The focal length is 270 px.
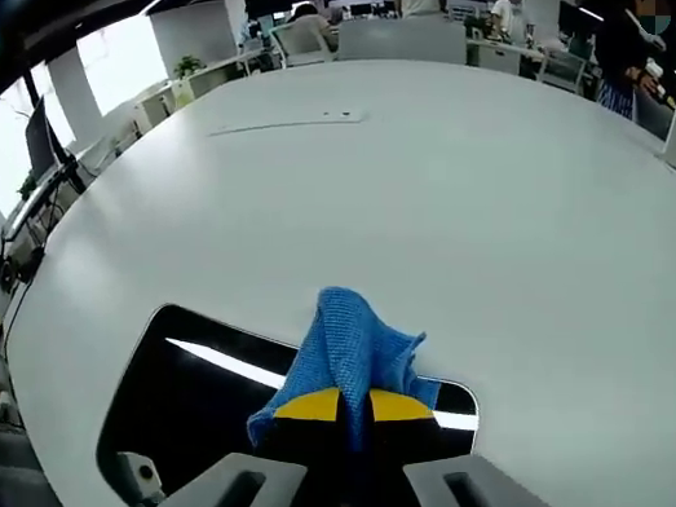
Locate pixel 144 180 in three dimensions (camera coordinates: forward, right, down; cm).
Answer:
(38.0, -34.1, -13.5)

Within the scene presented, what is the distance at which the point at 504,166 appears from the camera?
253 mm

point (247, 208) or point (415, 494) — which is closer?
point (415, 494)

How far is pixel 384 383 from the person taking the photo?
0.106 m

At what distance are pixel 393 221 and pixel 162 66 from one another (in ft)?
18.265

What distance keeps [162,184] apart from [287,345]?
13.87 inches

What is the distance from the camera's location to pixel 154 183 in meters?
0.359

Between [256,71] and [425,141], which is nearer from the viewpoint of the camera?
[425,141]

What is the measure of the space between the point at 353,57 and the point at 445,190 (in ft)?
2.940

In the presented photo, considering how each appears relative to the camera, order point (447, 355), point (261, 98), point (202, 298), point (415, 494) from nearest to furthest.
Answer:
1. point (415, 494)
2. point (447, 355)
3. point (202, 298)
4. point (261, 98)

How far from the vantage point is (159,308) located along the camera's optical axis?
18.2 cm

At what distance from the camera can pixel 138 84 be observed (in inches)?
121.42

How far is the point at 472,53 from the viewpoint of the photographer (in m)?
1.788

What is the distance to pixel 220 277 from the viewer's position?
199 millimetres

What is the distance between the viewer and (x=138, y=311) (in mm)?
189

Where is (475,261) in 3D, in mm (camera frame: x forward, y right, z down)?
(176, 97, 5)

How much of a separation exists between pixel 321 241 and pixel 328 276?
0.115 feet

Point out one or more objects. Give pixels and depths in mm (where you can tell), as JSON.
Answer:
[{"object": "dark rectangular mirror", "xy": [203, 402]}, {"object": "thin strip", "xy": [287, 122], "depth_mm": 403}, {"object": "blue cleaning cloth", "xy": [347, 348], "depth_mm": 111}]
